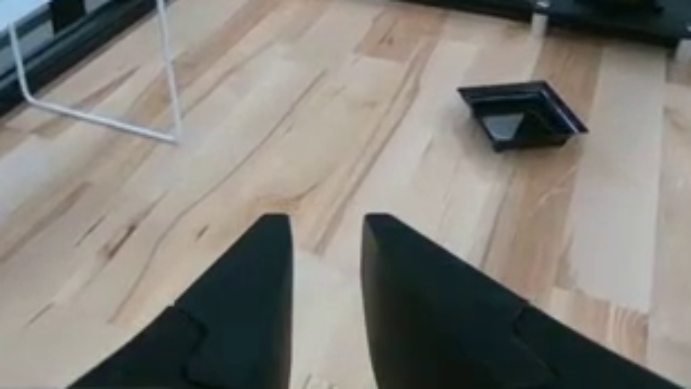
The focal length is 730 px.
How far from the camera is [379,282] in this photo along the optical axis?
0.313 ft

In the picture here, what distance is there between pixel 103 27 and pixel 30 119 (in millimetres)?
121

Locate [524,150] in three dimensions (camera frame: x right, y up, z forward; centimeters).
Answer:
(11.0, 2.8, 46.5)

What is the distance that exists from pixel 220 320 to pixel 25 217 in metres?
0.364

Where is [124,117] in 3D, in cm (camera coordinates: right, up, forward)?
(-15.1, 5.2, 47.8)

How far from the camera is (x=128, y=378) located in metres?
0.060

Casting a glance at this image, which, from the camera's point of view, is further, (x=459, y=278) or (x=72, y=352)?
(x=72, y=352)

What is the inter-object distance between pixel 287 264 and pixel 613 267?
332 millimetres

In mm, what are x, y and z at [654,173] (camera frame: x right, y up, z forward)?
(181, 14, 451)

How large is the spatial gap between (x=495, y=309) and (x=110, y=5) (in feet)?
1.886

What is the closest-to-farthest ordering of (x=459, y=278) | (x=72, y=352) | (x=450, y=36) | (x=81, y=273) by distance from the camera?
1. (x=459, y=278)
2. (x=72, y=352)
3. (x=81, y=273)
4. (x=450, y=36)

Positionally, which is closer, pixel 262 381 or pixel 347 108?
pixel 262 381

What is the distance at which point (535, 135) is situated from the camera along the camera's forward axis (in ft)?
1.514

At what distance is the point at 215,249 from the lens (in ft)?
1.259

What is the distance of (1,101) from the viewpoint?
0.470 metres

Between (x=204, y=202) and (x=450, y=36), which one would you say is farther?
(x=450, y=36)

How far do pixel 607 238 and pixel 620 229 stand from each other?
0.042ft

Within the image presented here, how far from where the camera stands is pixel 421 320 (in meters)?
0.080

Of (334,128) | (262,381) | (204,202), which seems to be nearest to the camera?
(262,381)

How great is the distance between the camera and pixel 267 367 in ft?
0.220

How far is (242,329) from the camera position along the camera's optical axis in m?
0.070

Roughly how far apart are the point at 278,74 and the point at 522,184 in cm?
19.5

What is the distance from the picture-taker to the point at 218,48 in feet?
1.830
